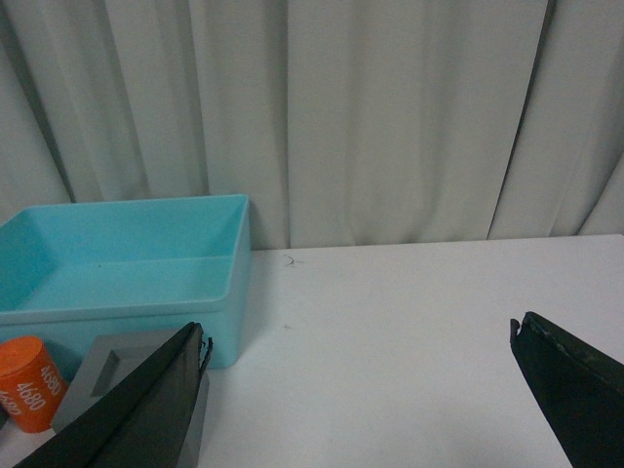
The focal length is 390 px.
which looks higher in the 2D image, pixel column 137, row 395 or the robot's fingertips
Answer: the robot's fingertips
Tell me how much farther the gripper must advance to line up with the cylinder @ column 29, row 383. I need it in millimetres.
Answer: 148 mm
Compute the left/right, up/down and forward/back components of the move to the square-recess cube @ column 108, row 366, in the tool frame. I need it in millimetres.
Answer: 182 mm left, then 187 mm down, then 152 mm forward
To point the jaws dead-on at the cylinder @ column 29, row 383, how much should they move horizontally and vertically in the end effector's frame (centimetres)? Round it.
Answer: 25 cm left, then 20 cm down
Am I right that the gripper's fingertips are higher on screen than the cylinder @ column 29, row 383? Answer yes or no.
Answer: yes
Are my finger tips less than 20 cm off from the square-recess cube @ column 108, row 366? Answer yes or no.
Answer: no
